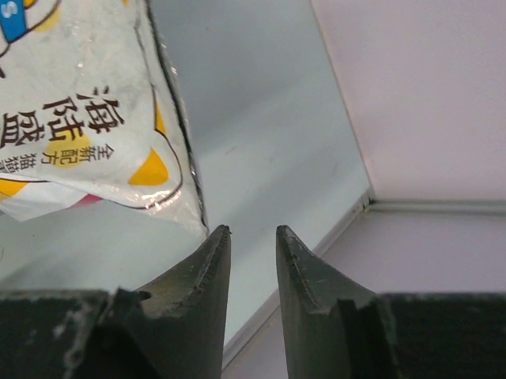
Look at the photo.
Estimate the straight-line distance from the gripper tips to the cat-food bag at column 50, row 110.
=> Around 0.136 m
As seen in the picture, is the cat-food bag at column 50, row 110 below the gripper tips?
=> No
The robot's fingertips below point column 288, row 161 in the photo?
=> Yes
